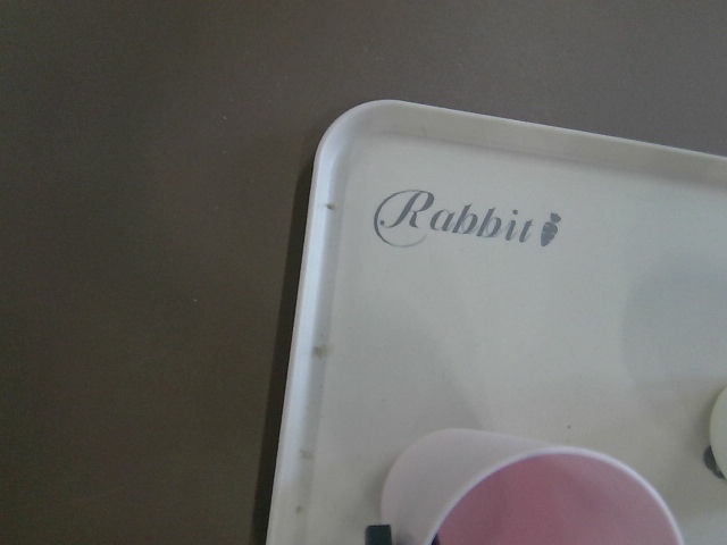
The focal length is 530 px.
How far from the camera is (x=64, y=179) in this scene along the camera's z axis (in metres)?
0.219

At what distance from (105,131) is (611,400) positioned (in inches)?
9.86

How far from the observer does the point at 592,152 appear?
0.835 feet

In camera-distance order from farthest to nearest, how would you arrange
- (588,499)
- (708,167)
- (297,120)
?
(708,167), (297,120), (588,499)

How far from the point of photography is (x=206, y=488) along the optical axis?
205mm

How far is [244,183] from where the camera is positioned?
230 mm

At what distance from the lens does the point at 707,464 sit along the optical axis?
236 millimetres

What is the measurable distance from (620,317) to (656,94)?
121mm

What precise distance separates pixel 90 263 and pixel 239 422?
0.088 meters

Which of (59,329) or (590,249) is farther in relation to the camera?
(590,249)

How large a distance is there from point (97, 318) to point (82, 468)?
5.7 centimetres

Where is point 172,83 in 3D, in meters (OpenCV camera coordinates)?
(-0.085, -0.085, 0.234)

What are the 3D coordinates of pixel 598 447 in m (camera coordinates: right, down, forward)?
(0.102, 0.075, 0.230)

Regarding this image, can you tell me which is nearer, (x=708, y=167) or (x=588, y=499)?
(x=588, y=499)

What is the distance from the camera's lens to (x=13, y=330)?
0.206 m

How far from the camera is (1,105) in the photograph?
22.1 centimetres

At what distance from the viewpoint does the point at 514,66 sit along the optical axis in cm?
26.2

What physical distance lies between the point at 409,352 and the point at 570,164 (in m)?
0.121

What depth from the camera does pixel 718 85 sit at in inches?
10.98

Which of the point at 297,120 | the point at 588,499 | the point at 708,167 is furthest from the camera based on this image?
the point at 708,167

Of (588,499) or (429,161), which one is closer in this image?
(588,499)

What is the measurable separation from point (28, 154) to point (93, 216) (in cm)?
3.8

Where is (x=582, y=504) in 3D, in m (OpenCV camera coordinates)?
(0.084, 0.088, 0.202)
